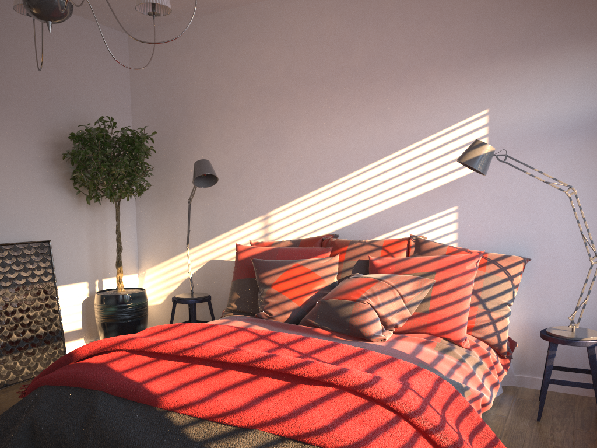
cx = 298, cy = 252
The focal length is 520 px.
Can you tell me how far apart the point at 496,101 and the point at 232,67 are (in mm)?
2181

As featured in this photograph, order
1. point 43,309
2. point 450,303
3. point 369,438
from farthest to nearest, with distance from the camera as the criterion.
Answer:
point 43,309
point 450,303
point 369,438

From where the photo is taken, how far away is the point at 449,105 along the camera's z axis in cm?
357

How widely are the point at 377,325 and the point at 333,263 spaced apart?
2.73 feet

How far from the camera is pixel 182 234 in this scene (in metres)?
4.81

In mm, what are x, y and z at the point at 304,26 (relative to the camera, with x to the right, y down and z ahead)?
(48, -1767, 4040)

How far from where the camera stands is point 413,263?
3214mm

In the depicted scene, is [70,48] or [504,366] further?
[70,48]

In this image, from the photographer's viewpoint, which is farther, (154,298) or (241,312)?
(154,298)

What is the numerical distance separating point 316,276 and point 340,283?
0.22 meters

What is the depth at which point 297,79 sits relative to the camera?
4112mm

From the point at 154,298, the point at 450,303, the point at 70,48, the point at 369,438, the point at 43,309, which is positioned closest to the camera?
the point at 369,438

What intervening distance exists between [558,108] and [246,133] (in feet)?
7.78

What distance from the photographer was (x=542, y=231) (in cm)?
335

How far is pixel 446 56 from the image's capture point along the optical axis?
3.55 m

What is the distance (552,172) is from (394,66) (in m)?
1.32

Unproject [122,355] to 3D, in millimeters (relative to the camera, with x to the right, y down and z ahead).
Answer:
(-820, 481, 2409)

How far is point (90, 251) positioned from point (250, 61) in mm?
2180

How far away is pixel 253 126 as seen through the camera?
4.34 metres

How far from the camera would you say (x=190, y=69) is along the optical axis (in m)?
4.61

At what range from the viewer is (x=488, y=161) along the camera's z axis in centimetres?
296

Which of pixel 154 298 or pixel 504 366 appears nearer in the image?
pixel 504 366

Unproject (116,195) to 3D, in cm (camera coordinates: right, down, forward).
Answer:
(-147, -46, 419)
